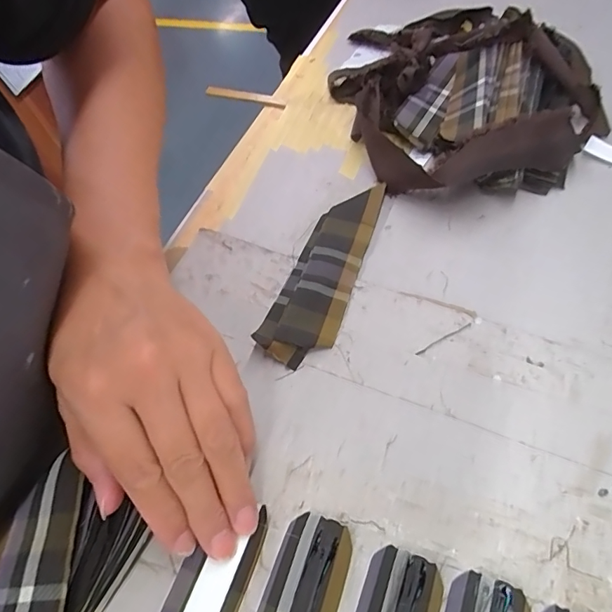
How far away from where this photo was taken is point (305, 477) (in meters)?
0.228

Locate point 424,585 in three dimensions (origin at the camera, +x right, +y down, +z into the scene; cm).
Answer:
(5.1, 11.9, 19.6)

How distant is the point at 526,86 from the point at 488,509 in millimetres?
289

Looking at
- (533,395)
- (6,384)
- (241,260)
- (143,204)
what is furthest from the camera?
(241,260)

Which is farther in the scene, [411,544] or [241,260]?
[241,260]

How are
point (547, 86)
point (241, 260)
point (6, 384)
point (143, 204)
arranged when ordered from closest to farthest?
point (6, 384) → point (143, 204) → point (241, 260) → point (547, 86)

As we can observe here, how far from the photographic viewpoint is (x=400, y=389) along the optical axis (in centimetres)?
24.3

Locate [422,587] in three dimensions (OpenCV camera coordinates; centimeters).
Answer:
(5.0, 12.0, 19.6)

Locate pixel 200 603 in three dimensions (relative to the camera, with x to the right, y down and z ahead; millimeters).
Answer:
(-47, 131, 208)

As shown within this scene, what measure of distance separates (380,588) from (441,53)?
0.372 metres

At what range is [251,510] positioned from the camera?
8.49 inches

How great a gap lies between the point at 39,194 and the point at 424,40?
0.308 meters

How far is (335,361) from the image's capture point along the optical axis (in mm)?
258

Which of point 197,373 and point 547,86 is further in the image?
point 547,86

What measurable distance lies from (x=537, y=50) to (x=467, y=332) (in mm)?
232

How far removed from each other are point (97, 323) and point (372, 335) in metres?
0.143

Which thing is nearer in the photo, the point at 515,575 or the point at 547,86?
the point at 515,575

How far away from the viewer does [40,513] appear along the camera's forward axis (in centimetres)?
21.7

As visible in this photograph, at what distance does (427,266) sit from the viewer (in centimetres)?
28.6

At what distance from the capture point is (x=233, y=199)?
334 mm

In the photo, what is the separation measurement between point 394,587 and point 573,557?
0.256ft

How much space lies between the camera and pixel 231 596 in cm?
20.6

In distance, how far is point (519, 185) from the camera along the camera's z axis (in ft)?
0.989
